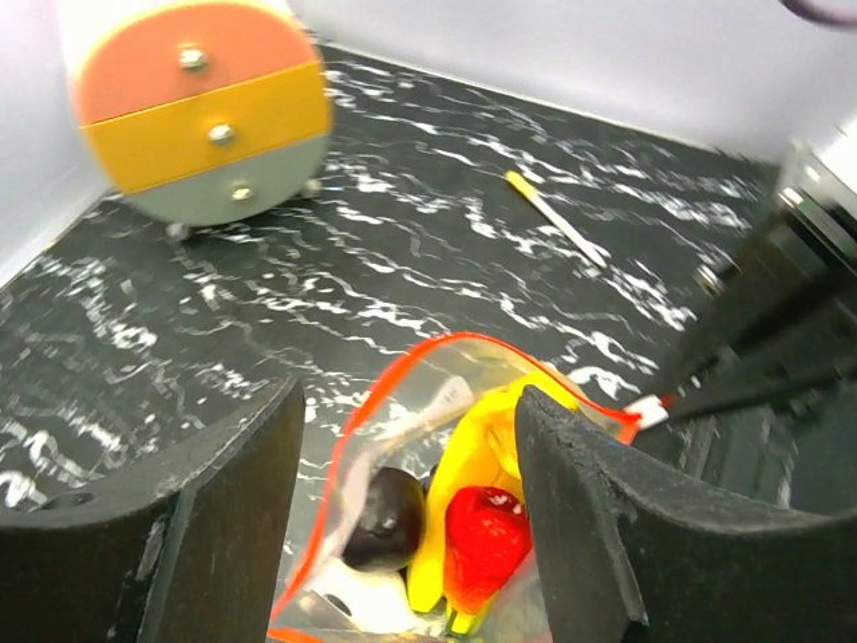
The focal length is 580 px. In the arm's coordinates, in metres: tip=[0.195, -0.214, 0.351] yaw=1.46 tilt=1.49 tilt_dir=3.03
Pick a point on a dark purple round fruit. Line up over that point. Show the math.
Dark purple round fruit: pixel (387, 535)
Going straight down, the gripper lands at: (417, 618)
Gap right in the picture ≈ -0.017 m
Gap up in the picture ≈ 0.029 m
Picture right, in the arm's axes = (cos(yaw), sin(yaw)) = (cos(1.46), sin(1.46)) = (0.111, 0.994)
Picture up, in the arm's axes = (-sin(yaw), cos(yaw)) = (-0.994, 0.111)
Move = gap right × picture right + gap up × picture up = -0.017 × (0.111, 0.994) + 0.029 × (-0.994, 0.111) = (-0.031, -0.014) m
Goal = tip + move = (0.195, -0.214) + (-0.031, -0.014) = (0.164, -0.228) m
Length of the move = √((-0.031)² + (-0.014)²) = 0.034 m
Lined up before moving (within 0.02 m)? 0.034 ≥ 0.02, so no
